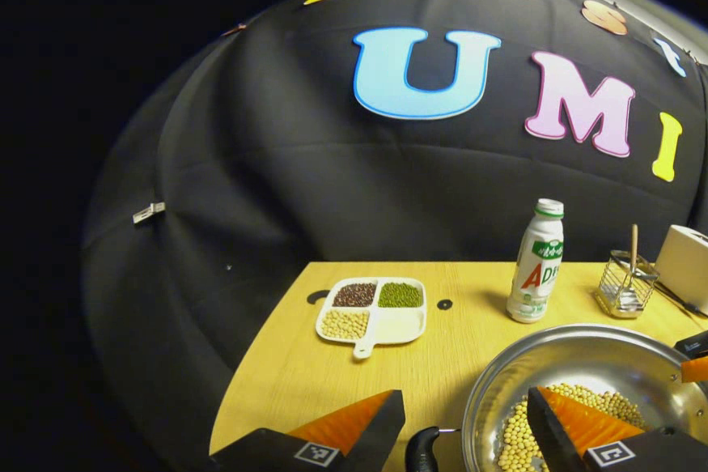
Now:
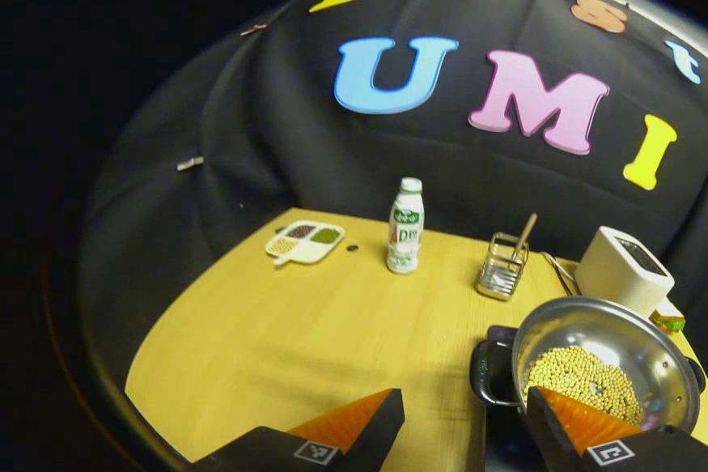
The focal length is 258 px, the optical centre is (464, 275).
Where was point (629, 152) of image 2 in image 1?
[654, 150]
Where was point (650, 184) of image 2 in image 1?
[671, 177]
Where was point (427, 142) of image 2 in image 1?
[483, 155]
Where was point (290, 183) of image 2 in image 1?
[300, 226]
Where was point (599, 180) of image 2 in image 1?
[636, 180]
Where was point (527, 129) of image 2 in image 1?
[580, 136]
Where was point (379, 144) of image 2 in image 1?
[423, 161]
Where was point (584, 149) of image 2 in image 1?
[625, 152]
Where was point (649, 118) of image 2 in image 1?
[662, 115]
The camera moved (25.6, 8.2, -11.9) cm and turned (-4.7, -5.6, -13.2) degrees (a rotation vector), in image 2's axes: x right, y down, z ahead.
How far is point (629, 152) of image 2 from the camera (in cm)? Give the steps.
In image 1: (654, 150)
Lens distortion: too large to triangulate
Depth ≈ 59.5 cm
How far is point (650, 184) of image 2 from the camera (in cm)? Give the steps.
In image 1: (671, 177)
Lens distortion: too large to triangulate
Depth ≈ 65.3 cm
